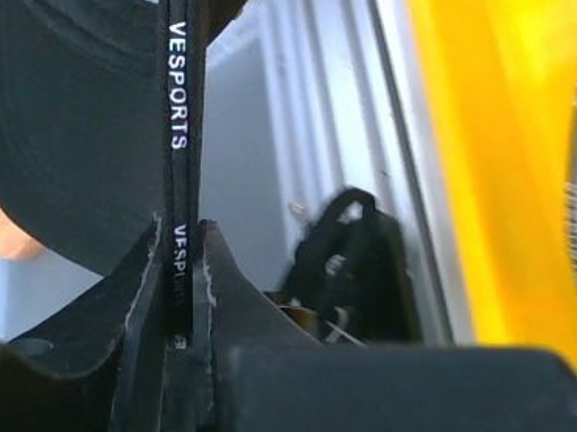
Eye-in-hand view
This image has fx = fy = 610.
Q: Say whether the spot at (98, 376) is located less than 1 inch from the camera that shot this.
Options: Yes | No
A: No
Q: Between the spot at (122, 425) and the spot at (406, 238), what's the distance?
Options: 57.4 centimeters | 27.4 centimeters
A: 27.4 centimeters
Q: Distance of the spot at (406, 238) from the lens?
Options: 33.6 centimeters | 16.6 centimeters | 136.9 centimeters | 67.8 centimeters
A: 33.6 centimeters
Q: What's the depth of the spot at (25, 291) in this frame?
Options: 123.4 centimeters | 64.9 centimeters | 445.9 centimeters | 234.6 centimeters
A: 64.9 centimeters
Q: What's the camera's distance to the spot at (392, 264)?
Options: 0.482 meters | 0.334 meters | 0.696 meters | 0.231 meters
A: 0.334 meters
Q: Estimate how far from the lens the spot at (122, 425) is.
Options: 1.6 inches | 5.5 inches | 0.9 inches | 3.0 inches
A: 3.0 inches
